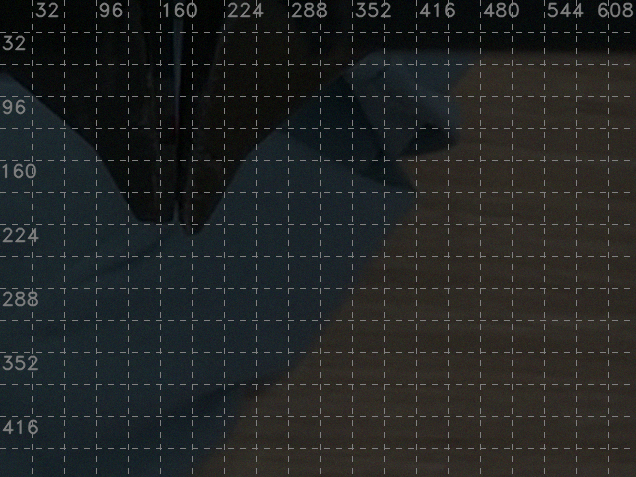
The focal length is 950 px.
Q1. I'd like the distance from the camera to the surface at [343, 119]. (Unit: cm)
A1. 27.4 cm

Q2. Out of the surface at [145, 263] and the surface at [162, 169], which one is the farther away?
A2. the surface at [145, 263]

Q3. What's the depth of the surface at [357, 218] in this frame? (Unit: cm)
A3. 27.3 cm

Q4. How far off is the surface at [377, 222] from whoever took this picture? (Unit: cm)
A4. 27.6 cm

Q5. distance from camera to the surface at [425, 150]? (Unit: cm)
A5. 29.4 cm

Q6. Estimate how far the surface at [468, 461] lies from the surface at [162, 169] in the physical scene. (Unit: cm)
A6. 22.5 cm

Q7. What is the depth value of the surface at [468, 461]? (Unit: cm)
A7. 31.6 cm

